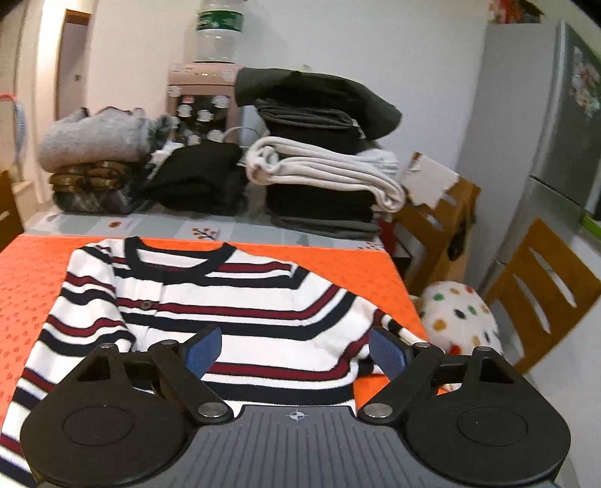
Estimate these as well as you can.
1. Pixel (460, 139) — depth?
112.7cm or so.
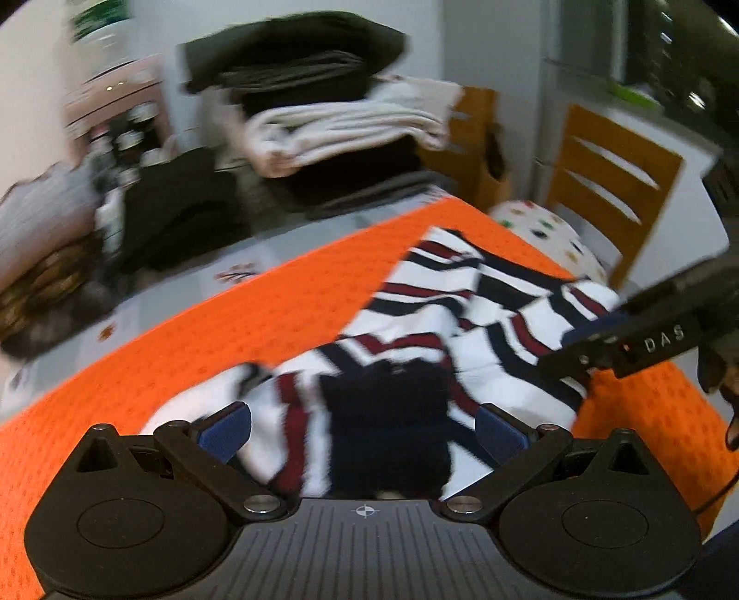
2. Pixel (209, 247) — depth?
44.7cm or so.
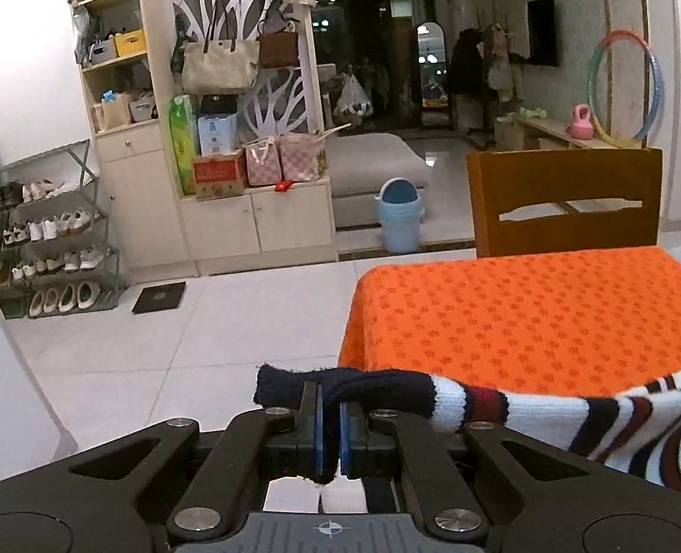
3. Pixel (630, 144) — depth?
254.7cm or so.
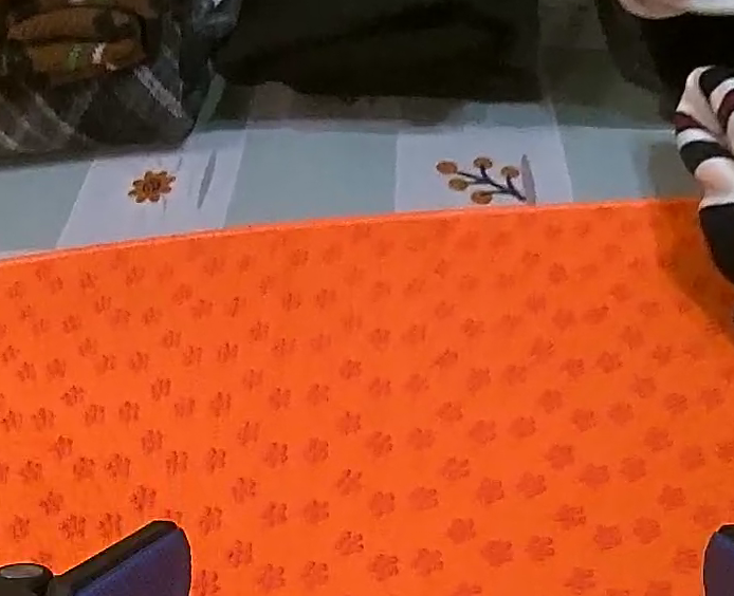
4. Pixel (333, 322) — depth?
38.3cm or so.
